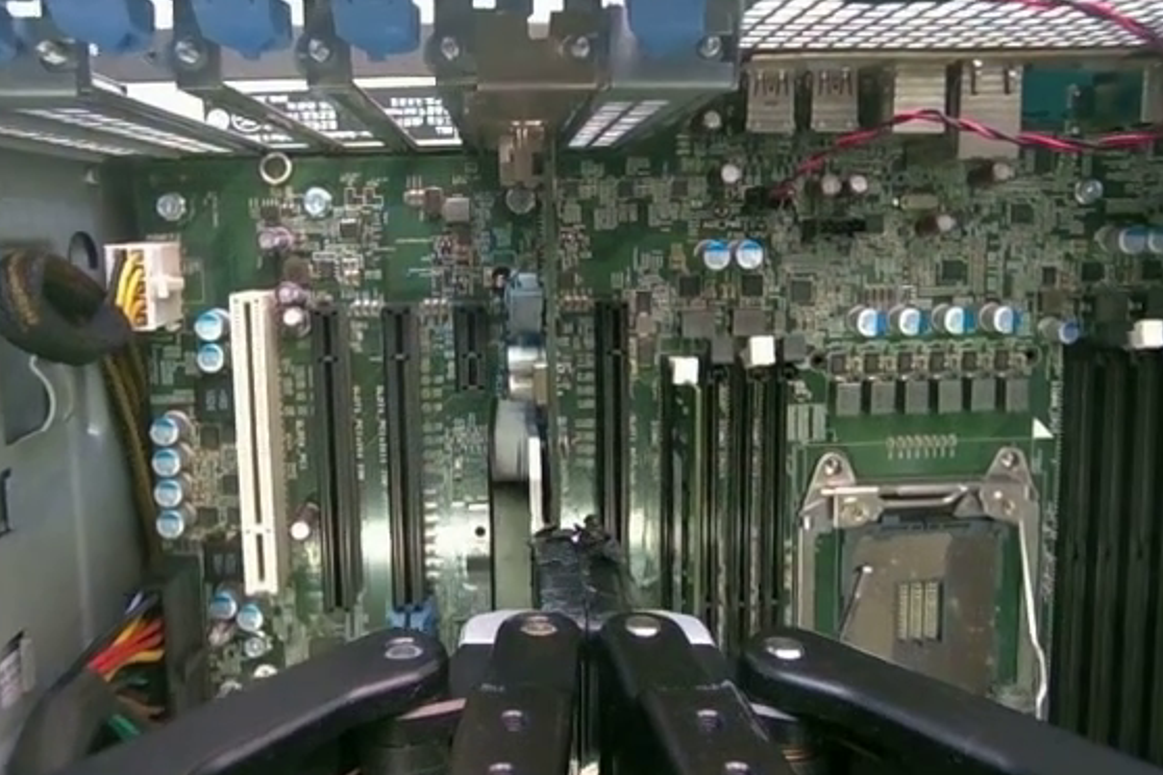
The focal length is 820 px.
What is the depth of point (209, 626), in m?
0.240
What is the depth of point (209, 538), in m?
0.243
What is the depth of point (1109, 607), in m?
0.256
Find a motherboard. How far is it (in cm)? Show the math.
Location: (728, 365)
Edges: (150, 372), (1064, 395)
Apparent span = √((1064 - 150)² + (395 - 372)²) = 914 px
Actual span ≈ 27.6 cm
Depth = focal length · actual span / apparent span = 820 · 27.6 / 914 = 24.8 cm
